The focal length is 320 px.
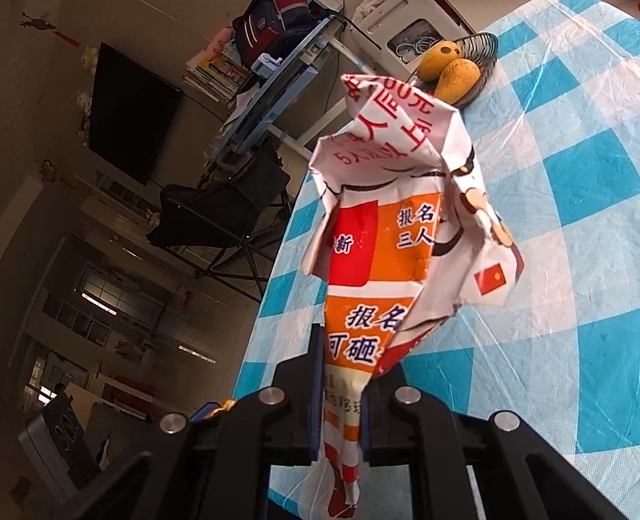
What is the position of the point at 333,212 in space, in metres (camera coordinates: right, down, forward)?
(0.005, -0.017, 0.110)

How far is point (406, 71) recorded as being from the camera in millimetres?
1061

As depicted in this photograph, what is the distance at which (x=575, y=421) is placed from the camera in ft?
0.275

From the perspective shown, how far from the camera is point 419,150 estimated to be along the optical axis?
8.6 centimetres

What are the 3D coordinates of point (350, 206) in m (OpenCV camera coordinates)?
(0.010, -0.018, 0.105)

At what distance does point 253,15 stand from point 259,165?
0.587 meters

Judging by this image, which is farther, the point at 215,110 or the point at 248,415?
the point at 215,110

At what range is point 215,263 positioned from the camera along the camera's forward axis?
4.790ft

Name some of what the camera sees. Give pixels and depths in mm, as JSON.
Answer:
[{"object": "crumpled wrapper", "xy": [405, 241], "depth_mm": 91}, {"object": "fruit basket", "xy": [486, 50], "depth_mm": 241}]

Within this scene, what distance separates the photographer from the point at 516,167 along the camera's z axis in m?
0.178

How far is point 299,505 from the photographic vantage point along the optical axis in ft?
0.574

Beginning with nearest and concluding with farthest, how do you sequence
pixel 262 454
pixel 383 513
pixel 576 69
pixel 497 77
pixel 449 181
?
1. pixel 262 454
2. pixel 449 181
3. pixel 383 513
4. pixel 576 69
5. pixel 497 77

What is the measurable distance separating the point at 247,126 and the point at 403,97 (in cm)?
133.0

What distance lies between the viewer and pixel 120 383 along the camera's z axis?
9.046ft

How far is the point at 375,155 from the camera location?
9.4 centimetres

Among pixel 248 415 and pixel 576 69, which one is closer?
pixel 248 415

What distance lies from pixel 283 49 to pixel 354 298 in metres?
1.091

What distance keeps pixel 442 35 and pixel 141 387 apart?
154.99 inches
